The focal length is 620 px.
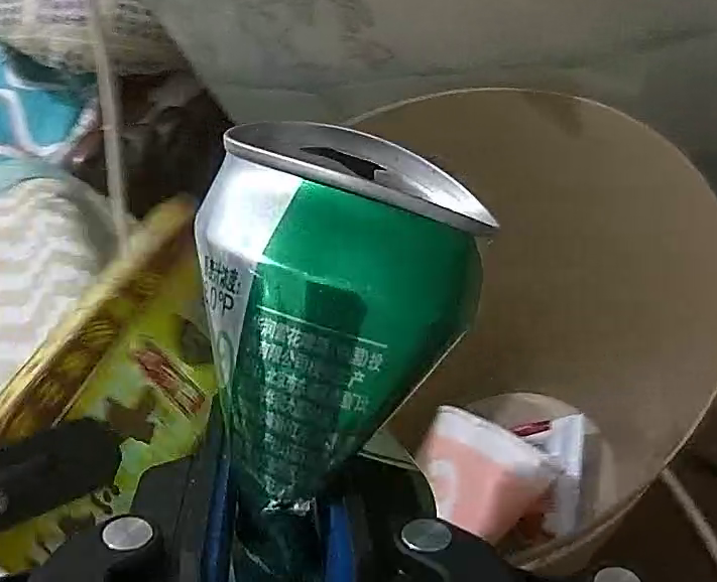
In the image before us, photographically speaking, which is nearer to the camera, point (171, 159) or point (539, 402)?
point (539, 402)

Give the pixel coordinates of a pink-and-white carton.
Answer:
(488, 458)

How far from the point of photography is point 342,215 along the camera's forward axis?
8.4 cm

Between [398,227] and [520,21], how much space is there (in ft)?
0.61

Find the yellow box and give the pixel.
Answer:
(114,367)

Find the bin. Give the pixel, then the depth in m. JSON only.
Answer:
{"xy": [628, 269], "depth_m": 0.250}

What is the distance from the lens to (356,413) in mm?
87

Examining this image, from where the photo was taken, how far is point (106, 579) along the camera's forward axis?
0.210ft

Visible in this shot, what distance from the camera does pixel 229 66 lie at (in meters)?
0.39

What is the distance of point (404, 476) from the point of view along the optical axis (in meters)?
0.09

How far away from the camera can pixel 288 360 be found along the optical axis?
85 millimetres

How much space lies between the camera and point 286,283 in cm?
8.3

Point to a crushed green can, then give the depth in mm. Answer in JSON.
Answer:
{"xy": [326, 329], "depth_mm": 84}

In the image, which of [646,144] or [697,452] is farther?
[697,452]

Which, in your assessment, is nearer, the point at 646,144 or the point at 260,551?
the point at 260,551

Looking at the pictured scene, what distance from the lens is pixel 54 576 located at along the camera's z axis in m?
0.06

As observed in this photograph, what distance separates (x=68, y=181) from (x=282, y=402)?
386mm

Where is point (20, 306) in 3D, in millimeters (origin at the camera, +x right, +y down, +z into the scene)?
(-177, 9, 293)

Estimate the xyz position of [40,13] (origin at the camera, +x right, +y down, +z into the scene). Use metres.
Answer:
(-0.261, -0.234, 0.435)

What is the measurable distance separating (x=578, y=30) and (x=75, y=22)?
39.6 cm
